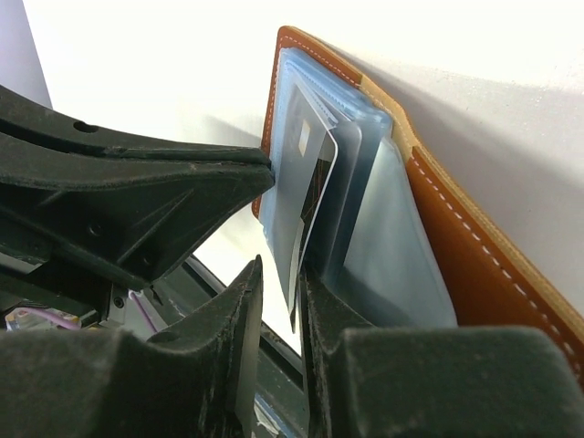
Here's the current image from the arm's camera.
**Question:** the depth at pixel (251, 198)? (in cm) Digits only.
**Answer:** 17

**Question:** I'd like the distance from the camera to pixel (504, 142). (in cm) Digits only.
**Answer:** 10

**Question:** I'd like the distance from the camera to pixel (174, 34). (in cm) Digits only.
**Answer:** 22

